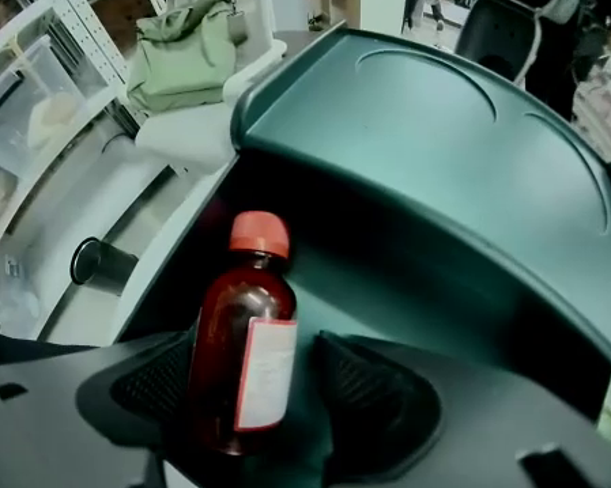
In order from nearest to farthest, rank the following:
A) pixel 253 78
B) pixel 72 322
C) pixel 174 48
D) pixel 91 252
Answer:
pixel 253 78 → pixel 174 48 → pixel 91 252 → pixel 72 322

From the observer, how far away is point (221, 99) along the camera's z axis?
50.9 centimetres

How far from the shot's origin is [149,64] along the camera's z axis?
42.5cm

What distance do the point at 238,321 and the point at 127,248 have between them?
48.21 inches

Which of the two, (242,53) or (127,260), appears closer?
(242,53)

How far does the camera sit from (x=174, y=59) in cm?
43.0

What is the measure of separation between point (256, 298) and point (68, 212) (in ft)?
5.08

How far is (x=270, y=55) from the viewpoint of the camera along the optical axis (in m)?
0.41

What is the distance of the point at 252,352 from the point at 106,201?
128.1 cm

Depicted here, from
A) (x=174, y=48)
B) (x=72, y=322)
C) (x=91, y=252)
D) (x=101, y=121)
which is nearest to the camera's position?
(x=174, y=48)

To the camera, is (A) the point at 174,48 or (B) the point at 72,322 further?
(B) the point at 72,322

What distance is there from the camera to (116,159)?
832 millimetres

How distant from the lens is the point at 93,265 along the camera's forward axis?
599 millimetres

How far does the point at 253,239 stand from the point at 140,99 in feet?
2.72

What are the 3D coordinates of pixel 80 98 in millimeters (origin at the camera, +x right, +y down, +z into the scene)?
(-742, -514, 331)

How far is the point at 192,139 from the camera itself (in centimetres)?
47.7

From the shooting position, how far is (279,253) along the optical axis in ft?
0.30

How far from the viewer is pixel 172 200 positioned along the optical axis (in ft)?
3.09

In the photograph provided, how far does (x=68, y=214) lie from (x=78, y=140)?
0.55m

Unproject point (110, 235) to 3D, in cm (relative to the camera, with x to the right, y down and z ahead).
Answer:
(-112.9, -3.3, 86.0)

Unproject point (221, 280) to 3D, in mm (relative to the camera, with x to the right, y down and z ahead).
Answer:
(-34, 15, 78)

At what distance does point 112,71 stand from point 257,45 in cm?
54.0

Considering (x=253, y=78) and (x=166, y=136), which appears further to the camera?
(x=166, y=136)
